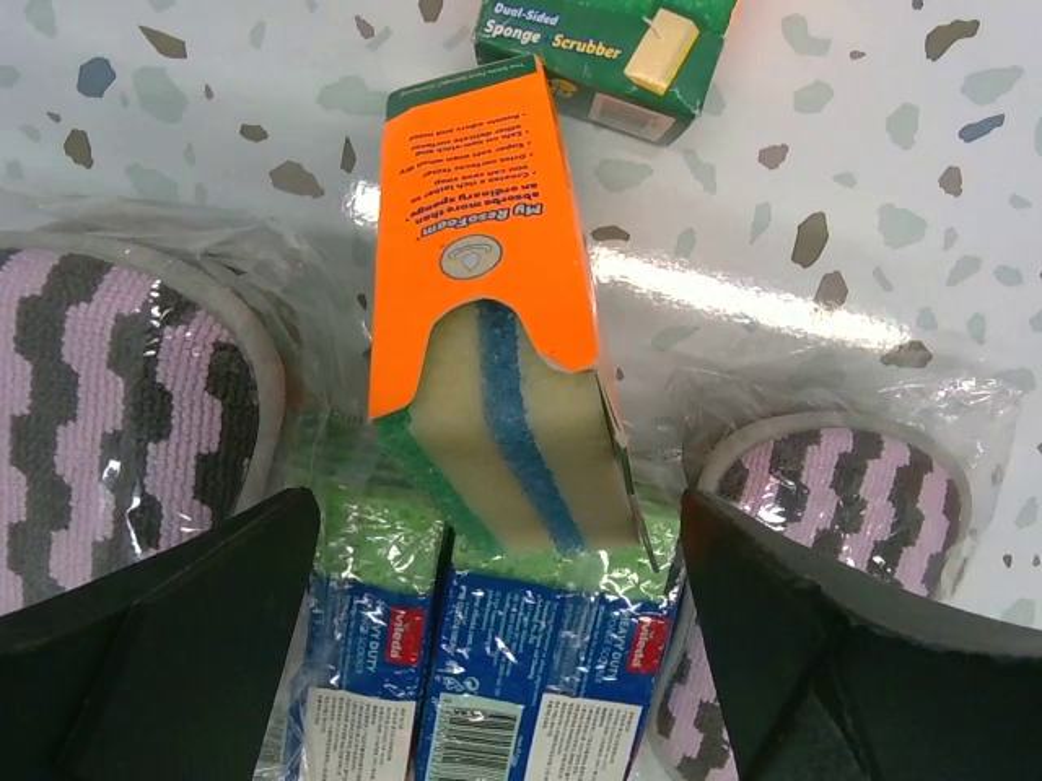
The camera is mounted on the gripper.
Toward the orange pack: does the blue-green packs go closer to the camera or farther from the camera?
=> Closer
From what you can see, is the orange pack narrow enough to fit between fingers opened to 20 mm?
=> No
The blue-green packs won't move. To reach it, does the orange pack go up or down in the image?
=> Down
